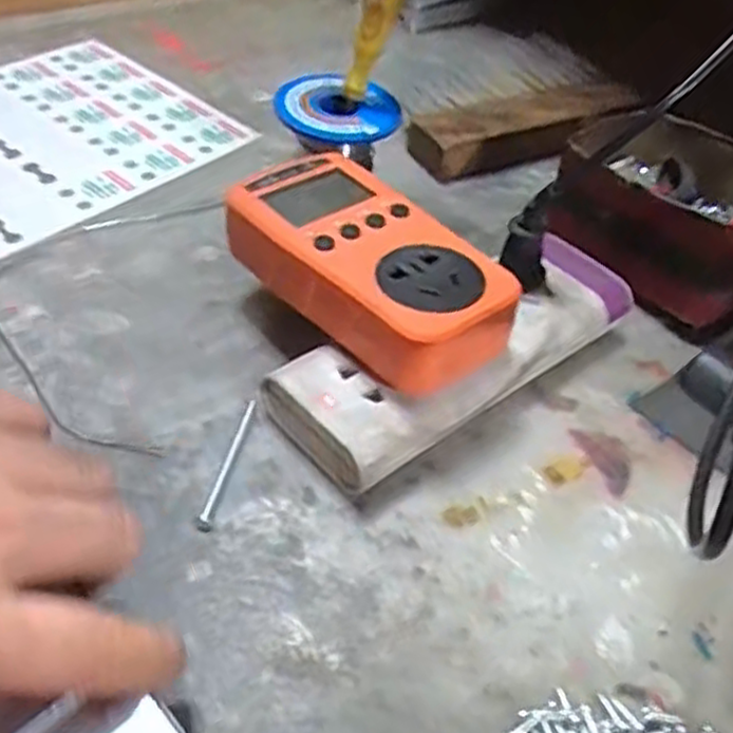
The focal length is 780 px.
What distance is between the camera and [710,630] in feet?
0.92

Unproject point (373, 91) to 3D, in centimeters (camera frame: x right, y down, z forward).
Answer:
(0.4, -14.5, 41.0)

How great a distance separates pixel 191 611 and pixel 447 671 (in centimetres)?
8.9

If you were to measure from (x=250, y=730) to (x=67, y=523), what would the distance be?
94 millimetres

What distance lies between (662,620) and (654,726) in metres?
0.04

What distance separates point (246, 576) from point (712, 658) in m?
0.17

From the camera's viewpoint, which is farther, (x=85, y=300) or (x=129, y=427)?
(x=85, y=300)

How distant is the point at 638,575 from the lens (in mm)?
293

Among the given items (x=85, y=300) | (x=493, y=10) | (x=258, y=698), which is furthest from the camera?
(x=493, y=10)

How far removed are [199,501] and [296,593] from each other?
0.172 feet

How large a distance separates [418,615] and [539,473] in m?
0.08

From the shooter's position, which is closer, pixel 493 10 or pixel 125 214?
pixel 125 214

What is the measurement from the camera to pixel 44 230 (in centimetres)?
39.8

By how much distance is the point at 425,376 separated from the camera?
11.65 inches

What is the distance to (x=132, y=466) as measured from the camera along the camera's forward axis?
12.00 inches

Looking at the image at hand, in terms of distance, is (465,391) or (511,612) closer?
(511,612)

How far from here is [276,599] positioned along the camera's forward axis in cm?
27.3

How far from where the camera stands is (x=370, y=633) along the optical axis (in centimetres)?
26.8

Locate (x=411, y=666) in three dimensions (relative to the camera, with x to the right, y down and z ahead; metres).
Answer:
(0.015, 0.100, 0.260)

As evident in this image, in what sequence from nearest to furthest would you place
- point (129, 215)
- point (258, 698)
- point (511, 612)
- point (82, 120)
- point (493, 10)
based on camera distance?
point (258, 698) < point (511, 612) < point (129, 215) < point (82, 120) < point (493, 10)

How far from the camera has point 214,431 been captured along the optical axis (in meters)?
0.32

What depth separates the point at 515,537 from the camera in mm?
300

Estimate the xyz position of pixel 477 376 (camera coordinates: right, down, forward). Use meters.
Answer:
(0.045, 0.004, 0.319)
